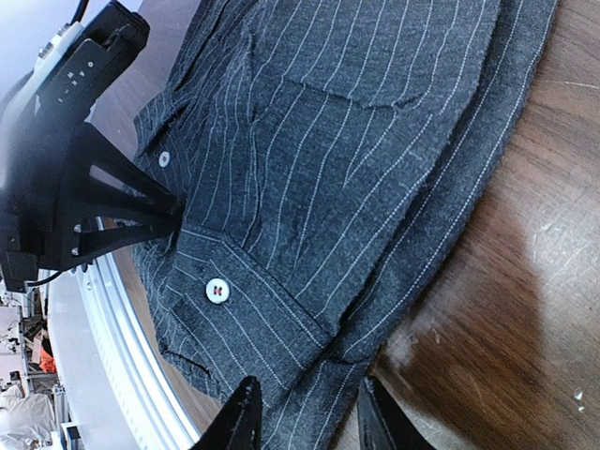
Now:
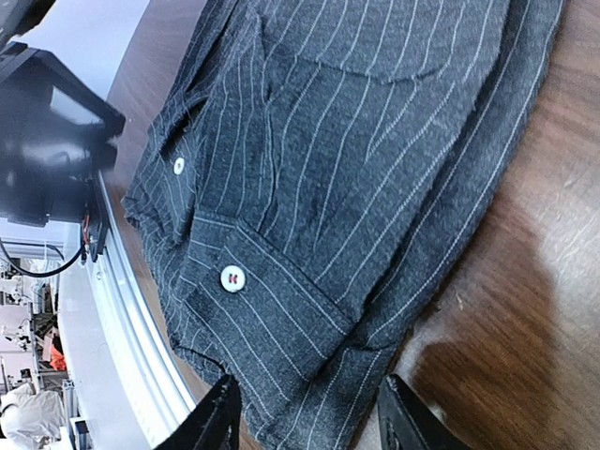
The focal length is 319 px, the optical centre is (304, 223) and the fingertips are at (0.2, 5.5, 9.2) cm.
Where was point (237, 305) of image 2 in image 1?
[221, 316]
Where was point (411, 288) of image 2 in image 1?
[383, 308]
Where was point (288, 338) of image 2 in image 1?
[269, 349]
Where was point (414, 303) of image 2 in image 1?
[386, 322]
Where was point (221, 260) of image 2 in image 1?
[207, 272]
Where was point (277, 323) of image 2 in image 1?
[259, 335]
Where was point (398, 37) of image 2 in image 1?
[382, 61]
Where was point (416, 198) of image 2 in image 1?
[390, 226]
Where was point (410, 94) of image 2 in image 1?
[389, 121]
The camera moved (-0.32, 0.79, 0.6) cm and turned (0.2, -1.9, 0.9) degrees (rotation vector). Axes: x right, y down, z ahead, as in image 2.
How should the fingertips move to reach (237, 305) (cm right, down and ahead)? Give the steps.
In image 1: (221, 316)
Lens distortion: too large to triangulate
Estimated depth ~ 13.1 cm
Right of the camera ~ -2.9 cm
Down from the camera ~ 3.5 cm
Offset = (right, down, depth) - fingertips = (-2.9, 3.5, 13.1) - (0.2, 5.5, 9.2) = (-3.1, -2.0, 3.9) cm
Between the fingers? no
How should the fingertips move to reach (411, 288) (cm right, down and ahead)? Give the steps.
In image 1: (383, 308)
Lens distortion: small
Corrected for the turn = (383, 308) rotated by (-0.2, 1.9, -0.9) degrees = (396, 309)
Parallax in y = 309 - 288 = 21 px
Pixels from centre = 309 - 223 = 86 px
Depth = (focal length * move down - pixels from centre * move ahead) / parallax = (319 * 0.79 - 86 * 0.6) / 21 = (252.01 - 51.6) / 21 = 200.41 / 21 = 9.5 cm
Right of the camera ~ 3.4 cm
Down from the camera ~ 2.0 cm
Offset = (right, down, depth) - fingertips = (3.4, 2.0, 9.5) - (0.2, 5.5, 9.2) = (3.2, -3.5, 0.3) cm
Between the fingers? no
